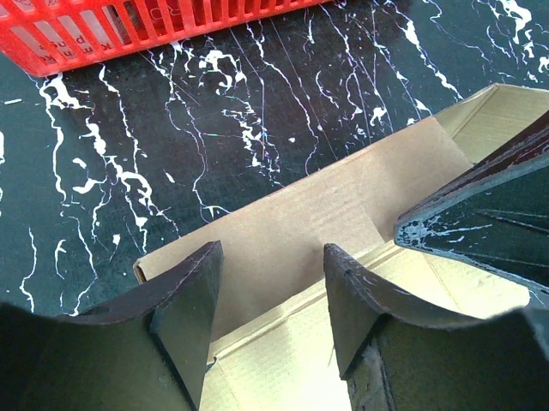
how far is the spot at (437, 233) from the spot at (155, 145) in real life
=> 0.213 metres or so.
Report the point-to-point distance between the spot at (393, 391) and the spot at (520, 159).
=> I'd say 0.087 metres.
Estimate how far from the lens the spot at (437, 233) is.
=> It's roughly 0.137 metres from the lens.
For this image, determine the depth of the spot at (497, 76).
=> 0.317 metres or so.
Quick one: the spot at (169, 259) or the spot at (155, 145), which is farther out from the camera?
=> That's the spot at (155, 145).
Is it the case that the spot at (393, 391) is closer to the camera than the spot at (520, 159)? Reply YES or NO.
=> YES
